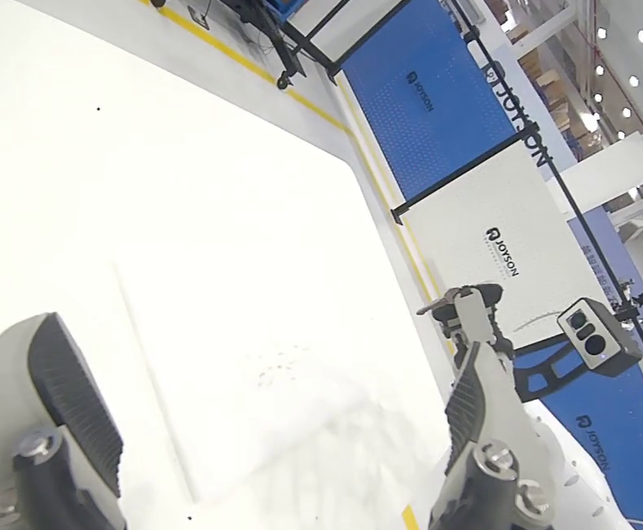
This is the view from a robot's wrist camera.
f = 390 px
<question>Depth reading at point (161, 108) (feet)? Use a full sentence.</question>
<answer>Relative to the camera, point (161, 108) sits at a depth of 1.4 feet.</answer>
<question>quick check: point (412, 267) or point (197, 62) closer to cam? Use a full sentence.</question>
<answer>From the camera's viewpoint, the closer of point (412, 267) and point (197, 62) is point (197, 62).</answer>
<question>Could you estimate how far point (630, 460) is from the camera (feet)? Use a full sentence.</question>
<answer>Point (630, 460) lies at roughly 8.0 feet from the camera.</answer>
